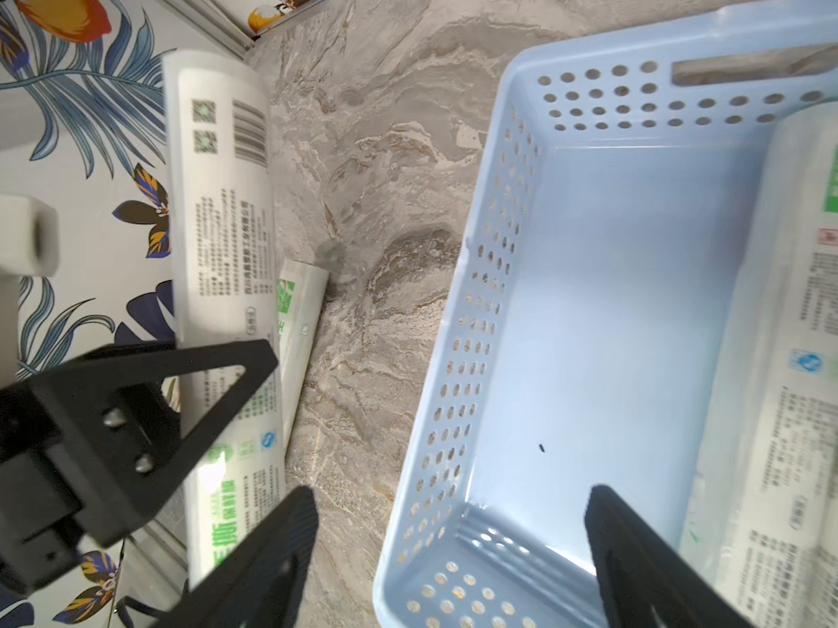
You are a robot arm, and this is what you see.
Sideways, where's the light-blue basket at (566, 393) compared to the fingertips? Use inches. Just the number. Positive means right.
=> 3.1
How far forward until the jaws are level with the light-blue basket at (566, 393)? Use inches. Just the number.
=> 5.5
